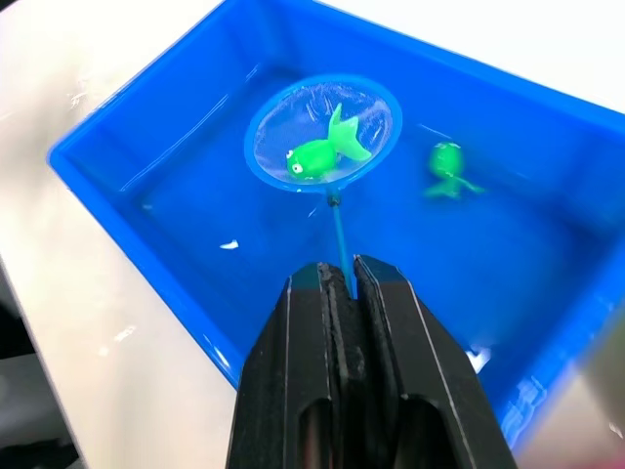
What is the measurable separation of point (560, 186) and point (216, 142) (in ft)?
0.754

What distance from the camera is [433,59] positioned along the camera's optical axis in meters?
0.202

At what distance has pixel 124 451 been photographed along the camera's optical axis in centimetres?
21.9

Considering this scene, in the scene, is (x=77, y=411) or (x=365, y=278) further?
(x=77, y=411)

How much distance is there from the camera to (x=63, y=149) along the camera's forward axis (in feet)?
0.786

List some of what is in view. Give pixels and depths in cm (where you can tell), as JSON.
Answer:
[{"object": "green toy fish", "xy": [317, 156], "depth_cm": 18.5}, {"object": "small round net", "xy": [323, 132]}]

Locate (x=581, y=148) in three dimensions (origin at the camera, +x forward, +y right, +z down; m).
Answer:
(0.175, 0.125, -0.039)

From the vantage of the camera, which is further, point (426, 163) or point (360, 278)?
point (426, 163)

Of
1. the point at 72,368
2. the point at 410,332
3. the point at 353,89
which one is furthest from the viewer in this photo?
the point at 72,368

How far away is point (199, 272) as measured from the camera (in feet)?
0.799

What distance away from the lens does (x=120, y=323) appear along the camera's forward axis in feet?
0.851

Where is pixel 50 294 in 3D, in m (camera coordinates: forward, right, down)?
(0.291, -0.202, 0.048)

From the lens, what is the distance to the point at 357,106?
0.612ft

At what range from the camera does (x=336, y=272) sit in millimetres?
84

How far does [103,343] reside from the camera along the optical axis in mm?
258

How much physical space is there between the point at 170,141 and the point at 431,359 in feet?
0.904

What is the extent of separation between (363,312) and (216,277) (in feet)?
0.589

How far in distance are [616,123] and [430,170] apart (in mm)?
91
